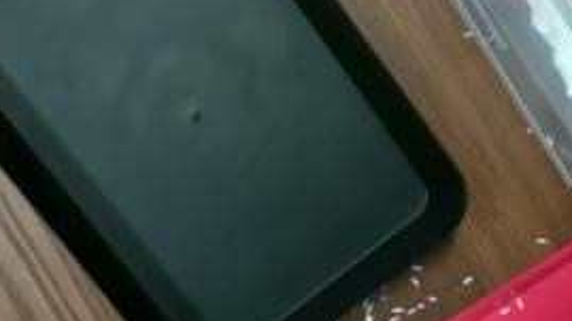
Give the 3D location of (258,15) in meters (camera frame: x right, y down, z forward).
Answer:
(-0.015, -0.081, 0.407)

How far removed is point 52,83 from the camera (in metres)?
0.400

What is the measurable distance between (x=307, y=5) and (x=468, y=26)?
95mm

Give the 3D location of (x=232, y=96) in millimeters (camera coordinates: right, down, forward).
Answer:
(-30, -36, 405)

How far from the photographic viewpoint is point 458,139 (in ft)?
1.352

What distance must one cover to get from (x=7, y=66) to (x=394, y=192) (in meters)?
0.231

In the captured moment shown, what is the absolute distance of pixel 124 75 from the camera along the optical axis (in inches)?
15.84

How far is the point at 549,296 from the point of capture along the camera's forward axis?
0.413m

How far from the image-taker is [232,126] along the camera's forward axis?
1.329 ft

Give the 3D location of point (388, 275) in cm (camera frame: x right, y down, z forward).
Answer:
(6.1, 6.8, 40.4)

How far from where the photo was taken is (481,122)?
413 millimetres

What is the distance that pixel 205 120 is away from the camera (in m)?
0.404

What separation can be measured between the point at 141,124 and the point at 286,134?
8.3 cm

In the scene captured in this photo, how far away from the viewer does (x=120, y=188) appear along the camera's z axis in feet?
1.315

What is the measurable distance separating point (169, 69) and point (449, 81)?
0.163m

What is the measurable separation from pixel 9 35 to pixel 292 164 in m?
0.174

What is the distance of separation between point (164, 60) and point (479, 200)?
0.662ft

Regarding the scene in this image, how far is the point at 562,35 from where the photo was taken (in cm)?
34.2
